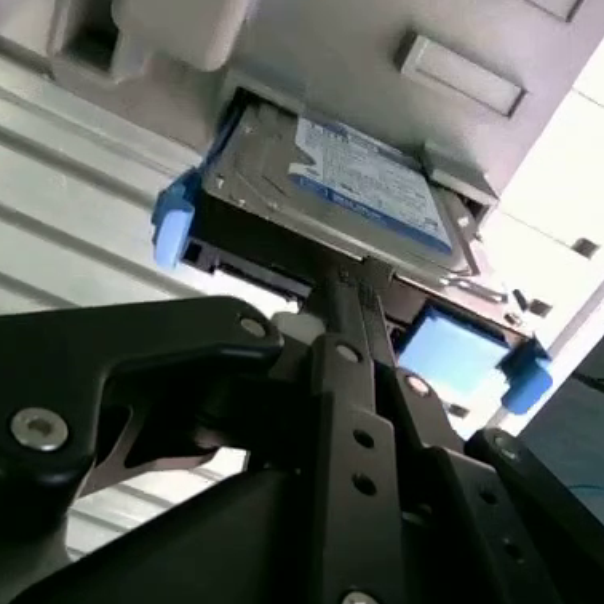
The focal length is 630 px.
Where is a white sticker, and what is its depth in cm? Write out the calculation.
Pixel: (355, 173)
Endpoints: (295, 144), (437, 210)
Span in the image = √((437 - 295)² + (210 - 144)²) = 157 px
Physical span ≈ 5.8 cm
Depth = focal length · physical span / span in the image = 630 · 5.8 / 157 = 23.3 cm
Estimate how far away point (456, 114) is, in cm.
28.8
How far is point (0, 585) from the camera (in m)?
0.068
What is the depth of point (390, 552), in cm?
7.5
